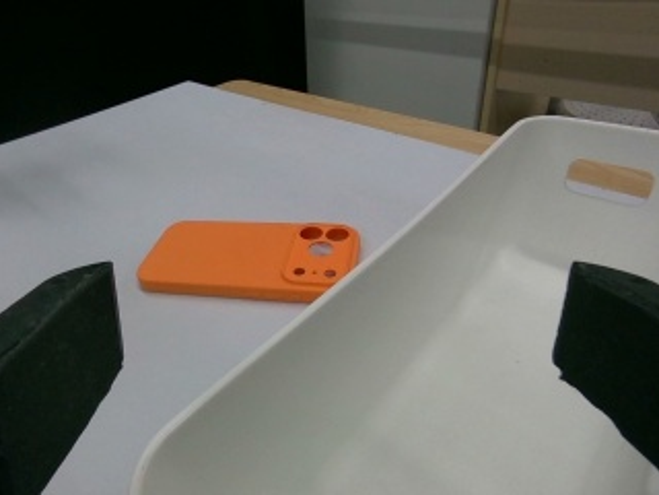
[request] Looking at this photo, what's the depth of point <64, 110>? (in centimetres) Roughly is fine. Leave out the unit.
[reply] 106
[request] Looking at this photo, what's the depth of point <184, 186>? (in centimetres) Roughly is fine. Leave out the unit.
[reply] 42
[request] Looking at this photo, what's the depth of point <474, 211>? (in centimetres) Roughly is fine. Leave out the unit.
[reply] 24
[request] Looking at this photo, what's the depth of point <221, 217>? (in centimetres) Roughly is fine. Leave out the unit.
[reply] 37
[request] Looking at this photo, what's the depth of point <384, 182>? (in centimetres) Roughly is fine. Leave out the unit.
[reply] 40
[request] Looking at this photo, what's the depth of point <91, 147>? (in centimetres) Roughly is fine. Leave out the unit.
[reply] 51
